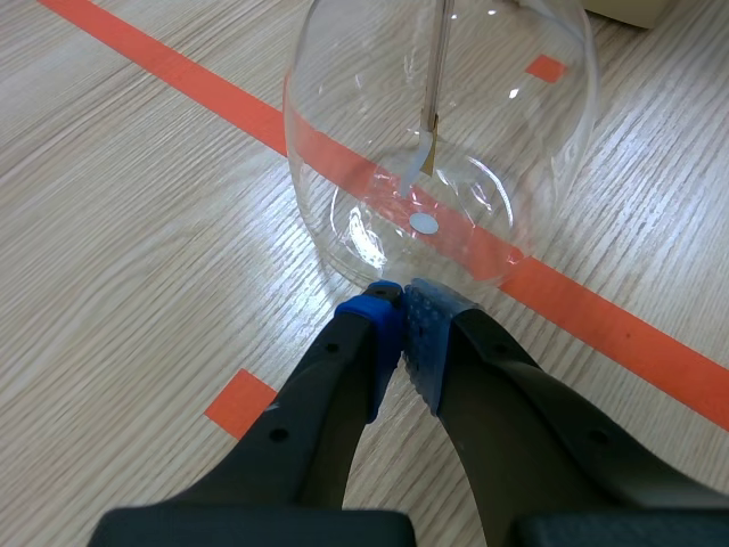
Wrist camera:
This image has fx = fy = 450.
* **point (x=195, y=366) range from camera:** 0.16 m
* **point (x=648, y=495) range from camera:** 0.07 m
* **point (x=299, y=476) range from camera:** 0.07 m
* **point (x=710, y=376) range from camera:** 0.15 m
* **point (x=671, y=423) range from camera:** 0.14 m
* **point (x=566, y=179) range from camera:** 0.19 m
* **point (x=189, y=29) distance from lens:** 0.25 m
